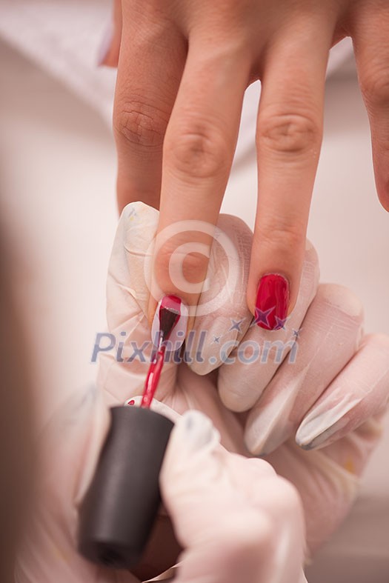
In reality, the nail polish brush is 13 millimeters wide.
The overall length of the nail polish brush works out to 60 millimeters.
